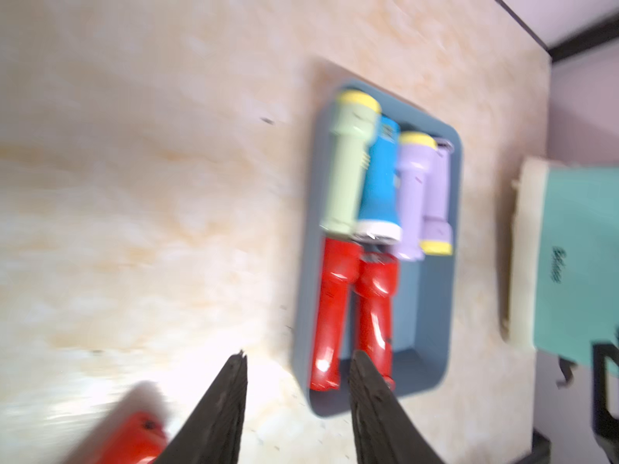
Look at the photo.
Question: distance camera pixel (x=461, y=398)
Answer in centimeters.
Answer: 39.1 centimeters

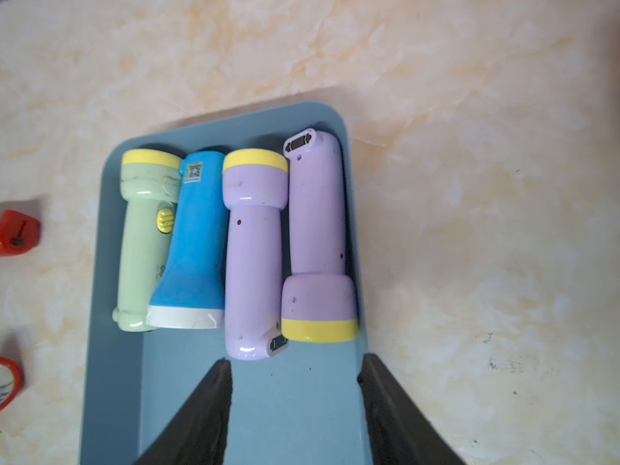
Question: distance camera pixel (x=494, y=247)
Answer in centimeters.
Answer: 17.2 centimeters

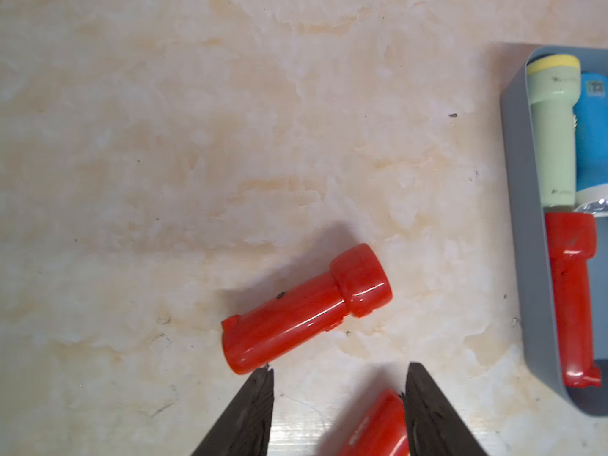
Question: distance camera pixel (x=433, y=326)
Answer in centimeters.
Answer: 22.4 centimeters

